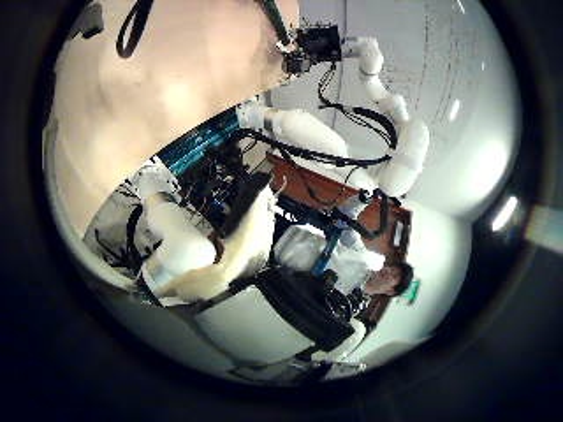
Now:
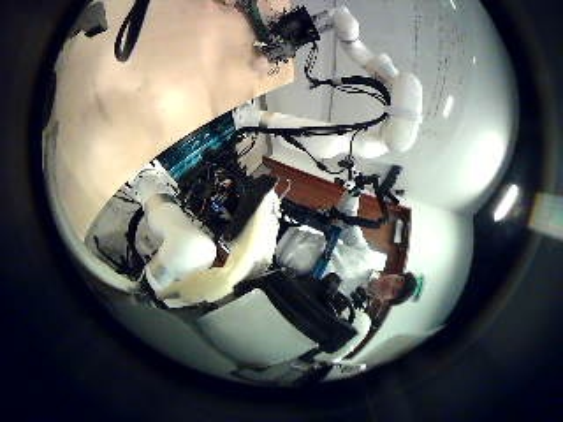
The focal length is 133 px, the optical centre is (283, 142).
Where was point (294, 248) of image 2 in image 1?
[294, 247]
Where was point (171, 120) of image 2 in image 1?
[173, 119]
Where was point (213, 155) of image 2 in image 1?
[215, 152]
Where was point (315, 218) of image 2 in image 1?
[316, 218]
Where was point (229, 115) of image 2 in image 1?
[232, 111]
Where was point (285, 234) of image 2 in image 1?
[286, 233]
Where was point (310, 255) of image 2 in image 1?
[309, 255]
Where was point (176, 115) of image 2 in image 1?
[177, 111]
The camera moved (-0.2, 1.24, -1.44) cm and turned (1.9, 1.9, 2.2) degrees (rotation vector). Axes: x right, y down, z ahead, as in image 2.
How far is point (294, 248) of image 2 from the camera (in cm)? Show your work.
Same point in image 1: (294, 247)
Lens distortion: too large to triangulate
Estimated depth ≈ 54.6 cm
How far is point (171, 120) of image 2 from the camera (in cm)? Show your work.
Same point in image 1: (173, 119)
Lens distortion: too large to triangulate
Estimated depth ≈ 28.5 cm
